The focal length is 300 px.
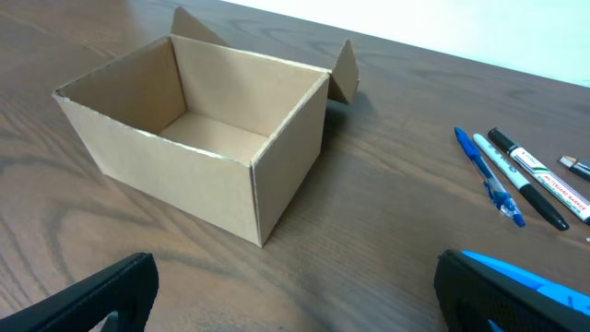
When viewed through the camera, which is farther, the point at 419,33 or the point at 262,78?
the point at 419,33

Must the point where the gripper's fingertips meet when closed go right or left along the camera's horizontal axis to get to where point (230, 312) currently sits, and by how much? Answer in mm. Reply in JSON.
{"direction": "left", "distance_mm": 44}

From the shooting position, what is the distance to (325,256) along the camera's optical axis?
249 millimetres

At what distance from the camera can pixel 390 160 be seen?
0.34m

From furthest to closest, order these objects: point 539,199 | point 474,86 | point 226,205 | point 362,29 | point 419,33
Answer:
point 362,29
point 419,33
point 474,86
point 539,199
point 226,205

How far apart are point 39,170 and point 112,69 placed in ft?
0.46

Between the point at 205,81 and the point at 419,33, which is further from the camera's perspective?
the point at 419,33

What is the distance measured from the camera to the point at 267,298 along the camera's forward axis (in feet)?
0.73

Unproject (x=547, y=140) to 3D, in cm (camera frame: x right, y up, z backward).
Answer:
(31.5, 3.0, -36.6)

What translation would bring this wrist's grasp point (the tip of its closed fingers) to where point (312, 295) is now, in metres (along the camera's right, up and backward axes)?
(0.015, -0.064, -0.131)

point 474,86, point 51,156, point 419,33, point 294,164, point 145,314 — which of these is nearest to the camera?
point 145,314

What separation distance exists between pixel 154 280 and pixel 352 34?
0.60 m

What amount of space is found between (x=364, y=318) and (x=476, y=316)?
15.8cm

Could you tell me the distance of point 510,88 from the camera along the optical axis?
457 millimetres

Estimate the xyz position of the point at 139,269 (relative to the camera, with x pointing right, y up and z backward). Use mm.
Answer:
(-45, -31, -87)

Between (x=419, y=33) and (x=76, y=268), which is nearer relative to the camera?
(x=76, y=268)

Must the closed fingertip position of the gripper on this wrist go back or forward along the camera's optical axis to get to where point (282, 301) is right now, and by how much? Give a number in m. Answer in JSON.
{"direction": "forward", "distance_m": 0.128}

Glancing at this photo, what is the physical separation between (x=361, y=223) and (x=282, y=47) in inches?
15.19

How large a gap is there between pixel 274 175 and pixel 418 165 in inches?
7.31

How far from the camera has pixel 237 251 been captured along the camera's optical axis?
25.0cm

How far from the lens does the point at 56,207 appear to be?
0.912 ft

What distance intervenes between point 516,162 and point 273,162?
293 millimetres

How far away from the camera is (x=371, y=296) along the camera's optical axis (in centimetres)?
22.7

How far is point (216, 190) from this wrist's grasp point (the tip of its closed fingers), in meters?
0.14

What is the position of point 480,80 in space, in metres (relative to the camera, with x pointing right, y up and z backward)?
(0.300, 0.134, -0.472)

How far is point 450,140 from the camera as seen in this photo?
1.188ft

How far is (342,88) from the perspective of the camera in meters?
0.33
